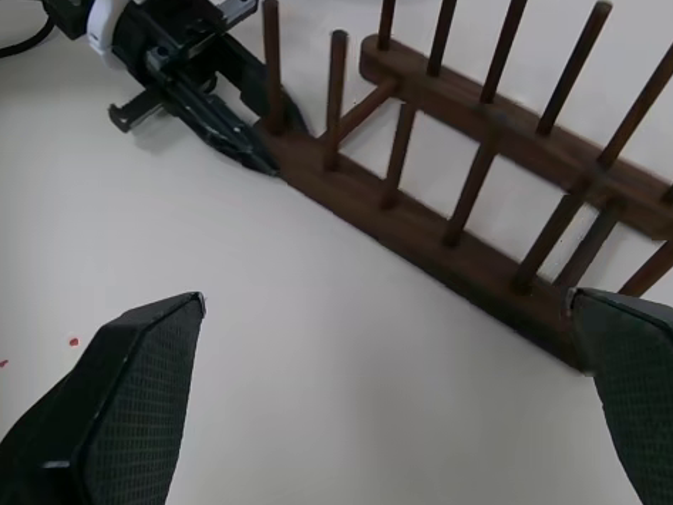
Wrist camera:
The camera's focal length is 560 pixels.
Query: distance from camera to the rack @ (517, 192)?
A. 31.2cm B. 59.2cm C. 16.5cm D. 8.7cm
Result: A. 31.2cm
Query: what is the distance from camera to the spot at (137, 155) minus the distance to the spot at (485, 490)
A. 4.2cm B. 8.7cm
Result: B. 8.7cm
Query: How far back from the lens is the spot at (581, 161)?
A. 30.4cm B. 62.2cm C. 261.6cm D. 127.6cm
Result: A. 30.4cm
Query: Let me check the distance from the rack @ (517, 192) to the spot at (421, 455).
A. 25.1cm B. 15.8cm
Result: B. 15.8cm
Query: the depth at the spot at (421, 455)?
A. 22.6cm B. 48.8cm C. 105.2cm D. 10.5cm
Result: A. 22.6cm
